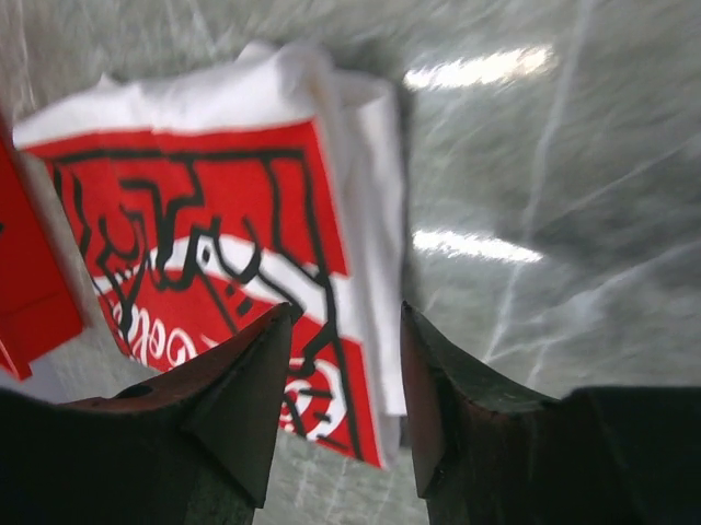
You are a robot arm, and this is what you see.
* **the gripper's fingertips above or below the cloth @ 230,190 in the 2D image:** below
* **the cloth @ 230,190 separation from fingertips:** 9.4 centimeters
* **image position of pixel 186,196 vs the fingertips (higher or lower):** higher
